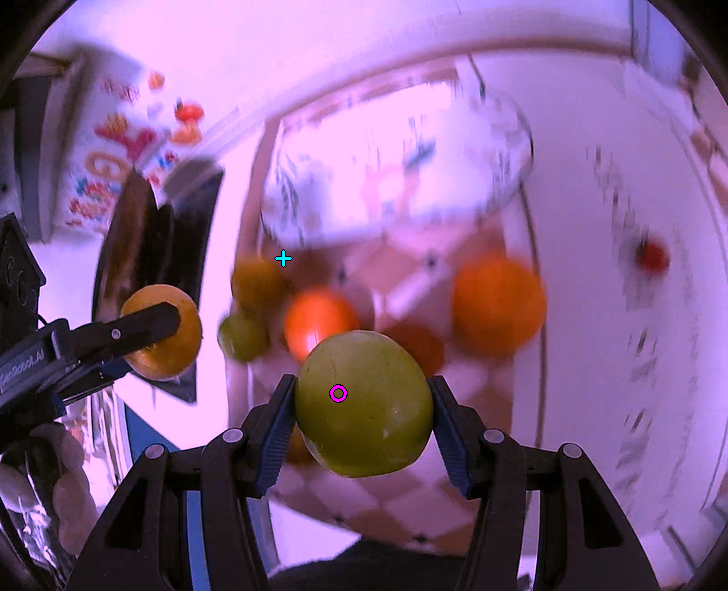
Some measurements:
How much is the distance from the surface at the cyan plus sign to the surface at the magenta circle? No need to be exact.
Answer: 0.23 m
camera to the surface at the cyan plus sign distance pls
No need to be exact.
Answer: 0.30 m
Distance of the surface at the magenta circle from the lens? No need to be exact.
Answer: 0.09 m
